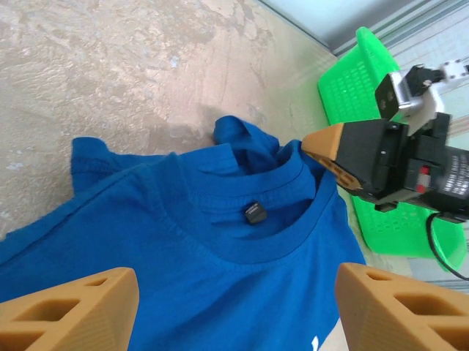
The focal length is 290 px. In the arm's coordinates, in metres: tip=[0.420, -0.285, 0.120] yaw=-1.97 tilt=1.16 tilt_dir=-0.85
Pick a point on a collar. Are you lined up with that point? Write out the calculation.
Collar: pixel (242, 252)
Spot straight below the gripper: (104, 297)
Gap right in the image: about 0.070 m
Gap up in the image: about 0.032 m
Image right, in the arm's axes = (cos(yaw), sin(yaw)) = (cos(-1.97), sin(-1.97)) = (-0.389, -0.921)
Image up, in the arm's axes = (-sin(yaw), cos(yaw)) = (0.921, -0.389)
Move = gap right * image right + gap up * image up = 0.070 * (-0.389, -0.921) + 0.032 * (0.921, -0.389) = (0.002, -0.077) m
Goal = tip + move = (0.420, -0.285) + (0.002, -0.077) = (0.422, -0.362) m
Distance to move = sqrt(0.002^2 + (-0.077)^2) = 0.077 m
Lined up (within 0.02 m)? 0.077 >= 0.02, so no
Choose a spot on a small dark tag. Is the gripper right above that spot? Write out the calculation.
Small dark tag: pixel (254, 211)
Spot straight below the gripper: (104, 297)
Gap right in the image: about 0.086 m
Gap up in the image: about 0.066 m
Image right, in the arm's axes = (cos(yaw), sin(yaw)) = (cos(-1.97), sin(-1.97)) = (-0.389, -0.921)
Image up, in the arm's axes = (-sin(yaw), cos(yaw)) = (0.921, -0.389)
Move = gap right * image right + gap up * image up = 0.086 * (-0.389, -0.921) + 0.066 * (0.921, -0.389) = (0.027, -0.105) m
Goal = tip + move = (0.420, -0.285) + (0.027, -0.105) = (0.447, -0.390) m
Distance to move = sqrt(0.027^2 + (-0.105)^2) = 0.108 m
Lined up (within 0.02 m)? 0.108 >= 0.02, so no
